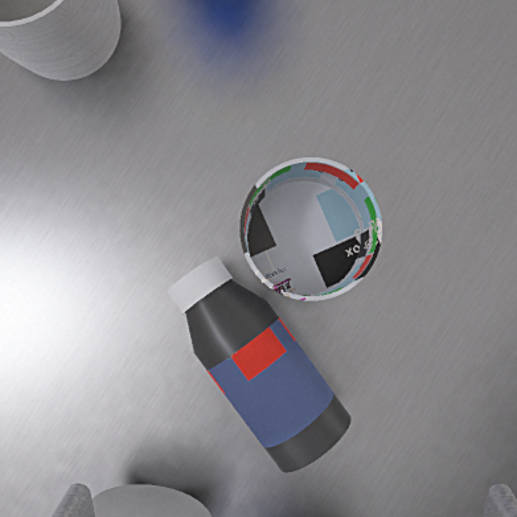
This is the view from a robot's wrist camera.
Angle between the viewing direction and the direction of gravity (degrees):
4 deg
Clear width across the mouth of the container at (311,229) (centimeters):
6.0cm
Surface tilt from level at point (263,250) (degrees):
0 deg
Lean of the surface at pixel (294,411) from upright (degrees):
83 deg
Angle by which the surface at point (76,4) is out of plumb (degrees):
1 deg
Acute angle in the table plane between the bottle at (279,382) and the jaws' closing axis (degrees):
54 deg
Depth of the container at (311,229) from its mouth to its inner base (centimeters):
3.8cm
